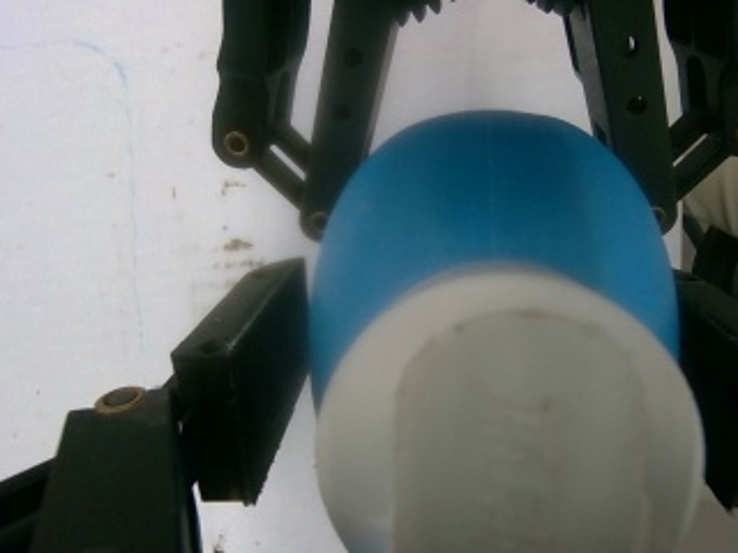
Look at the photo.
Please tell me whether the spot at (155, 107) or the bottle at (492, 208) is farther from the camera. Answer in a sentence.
Of the spot at (155, 107) and the bottle at (492, 208), the one farther from the camera is the spot at (155, 107).
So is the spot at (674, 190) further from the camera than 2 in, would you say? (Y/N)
Y
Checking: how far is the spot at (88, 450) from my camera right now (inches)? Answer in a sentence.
The spot at (88, 450) has a depth from the camera of 2.5 in.
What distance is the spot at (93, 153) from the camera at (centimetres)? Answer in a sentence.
From the lens, the spot at (93, 153) is about 30.0 cm away.
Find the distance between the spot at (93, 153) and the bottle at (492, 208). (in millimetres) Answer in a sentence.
Taking depth into account, the spot at (93, 153) and the bottle at (492, 208) are 296 mm apart.
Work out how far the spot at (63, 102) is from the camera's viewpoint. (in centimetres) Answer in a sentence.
The spot at (63, 102) sits 30.2 cm from the camera.
